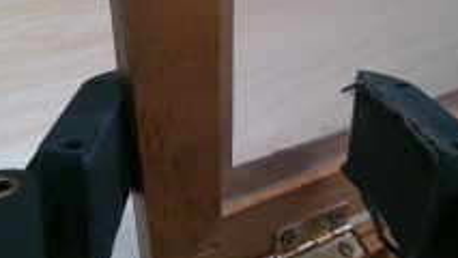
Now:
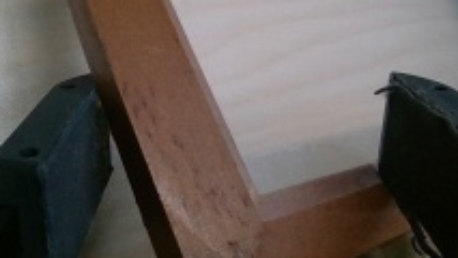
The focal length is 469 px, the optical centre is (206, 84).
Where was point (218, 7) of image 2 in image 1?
hidden
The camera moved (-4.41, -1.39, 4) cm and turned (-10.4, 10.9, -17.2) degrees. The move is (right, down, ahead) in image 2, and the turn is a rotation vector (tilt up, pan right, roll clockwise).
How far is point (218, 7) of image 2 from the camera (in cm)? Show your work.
Same point in image 1: hidden, so can't triangulate
Depth by eye ≈ 16.0 cm
